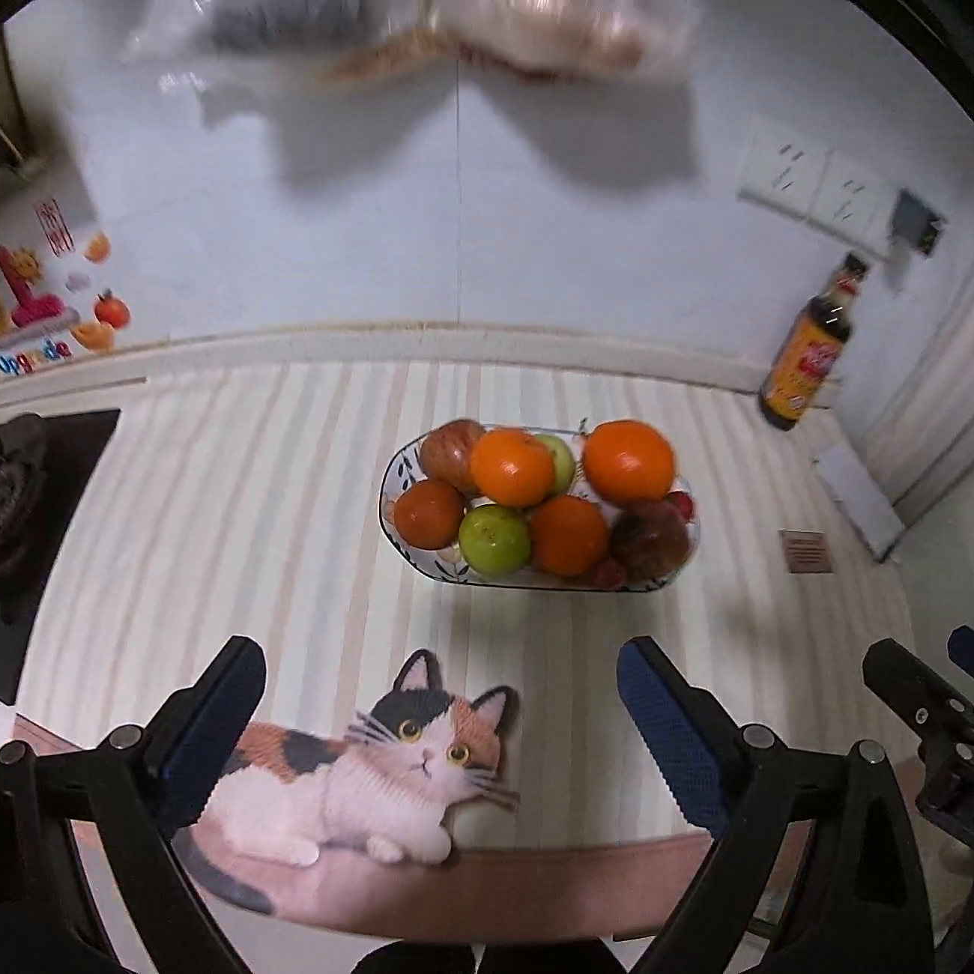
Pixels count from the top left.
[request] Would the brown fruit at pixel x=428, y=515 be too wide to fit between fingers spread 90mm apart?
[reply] no
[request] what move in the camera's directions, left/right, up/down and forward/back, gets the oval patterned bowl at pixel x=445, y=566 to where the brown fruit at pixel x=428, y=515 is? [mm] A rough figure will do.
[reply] left: 12mm / up: 40mm / back: 25mm
